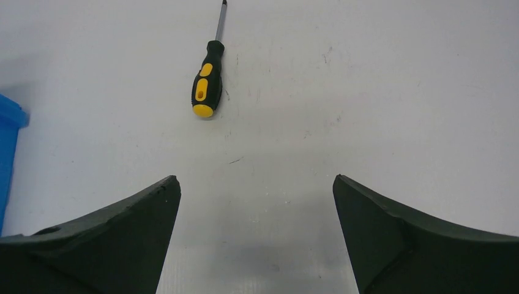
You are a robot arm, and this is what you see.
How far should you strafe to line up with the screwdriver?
That's 4.5 centimetres left.
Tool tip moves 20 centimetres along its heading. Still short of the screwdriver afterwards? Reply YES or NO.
NO
